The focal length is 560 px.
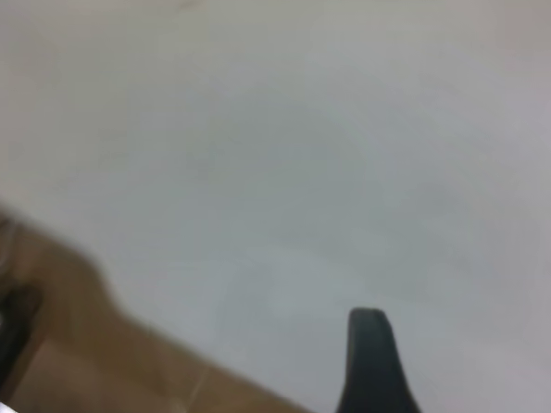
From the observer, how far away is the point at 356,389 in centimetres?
9.3

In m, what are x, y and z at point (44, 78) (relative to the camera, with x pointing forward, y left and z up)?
(0.499, 0.204, 0.114)

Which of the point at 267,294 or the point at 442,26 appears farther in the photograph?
the point at 442,26

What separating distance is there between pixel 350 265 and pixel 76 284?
0.688ft

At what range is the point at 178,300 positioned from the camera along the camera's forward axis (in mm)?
422

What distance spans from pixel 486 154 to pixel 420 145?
56mm

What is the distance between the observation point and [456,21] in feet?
1.798

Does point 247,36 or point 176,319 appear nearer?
point 176,319

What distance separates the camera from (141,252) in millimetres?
436

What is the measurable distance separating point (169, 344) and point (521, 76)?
0.391 m

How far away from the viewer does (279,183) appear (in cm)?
46.8

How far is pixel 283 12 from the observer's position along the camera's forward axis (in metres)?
0.545

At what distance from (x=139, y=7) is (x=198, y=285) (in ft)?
0.922

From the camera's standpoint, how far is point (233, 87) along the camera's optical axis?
506 mm

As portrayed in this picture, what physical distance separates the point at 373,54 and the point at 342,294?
0.769 feet

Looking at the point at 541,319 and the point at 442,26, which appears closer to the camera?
the point at 541,319

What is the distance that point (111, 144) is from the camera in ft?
1.558

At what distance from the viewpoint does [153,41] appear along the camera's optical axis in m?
0.522

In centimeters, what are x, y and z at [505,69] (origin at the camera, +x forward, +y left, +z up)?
(52.7, -21.0, 12.5)

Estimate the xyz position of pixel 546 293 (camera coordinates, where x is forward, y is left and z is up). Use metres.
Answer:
(0.441, -0.208, -0.067)
